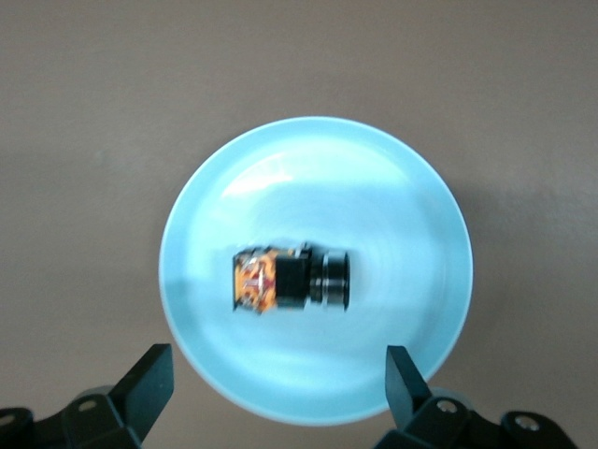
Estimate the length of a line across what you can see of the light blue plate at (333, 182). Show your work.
Physical span ≈ 18.5 cm
Edge pixels: (188, 360), (441, 180)
Apparent span = √((441 - 188)² + (360 - 180)²) = 310 px
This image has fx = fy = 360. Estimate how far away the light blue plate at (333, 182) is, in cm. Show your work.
Distance from the camera = focal length · physical span / apparent span = 360 · 18.5 / 310 = 21.5 cm
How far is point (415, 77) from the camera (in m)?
0.218
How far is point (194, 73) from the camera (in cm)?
22.3
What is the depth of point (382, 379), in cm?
22.9
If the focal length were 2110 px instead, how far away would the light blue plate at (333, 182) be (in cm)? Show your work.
Distance from the camera = focal length · physical span / apparent span = 2110 · 18.5 / 310 = 125.9 cm
